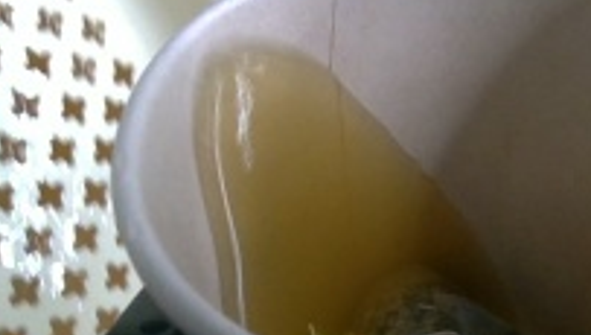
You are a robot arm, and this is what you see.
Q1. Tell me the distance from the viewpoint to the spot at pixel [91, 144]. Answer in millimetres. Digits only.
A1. 167

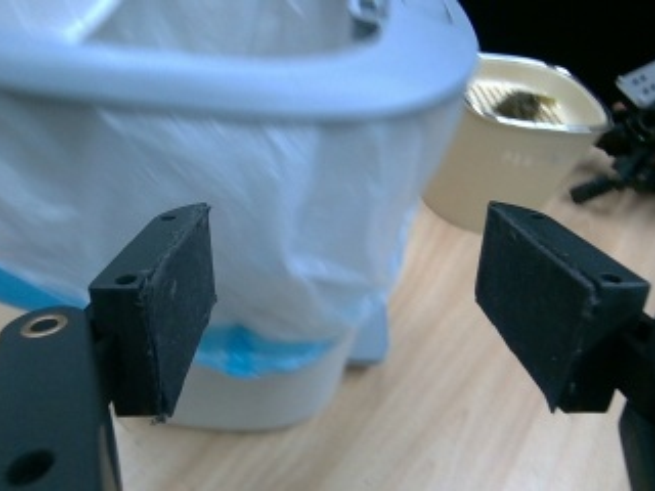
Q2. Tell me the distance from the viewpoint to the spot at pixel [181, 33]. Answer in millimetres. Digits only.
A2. 267

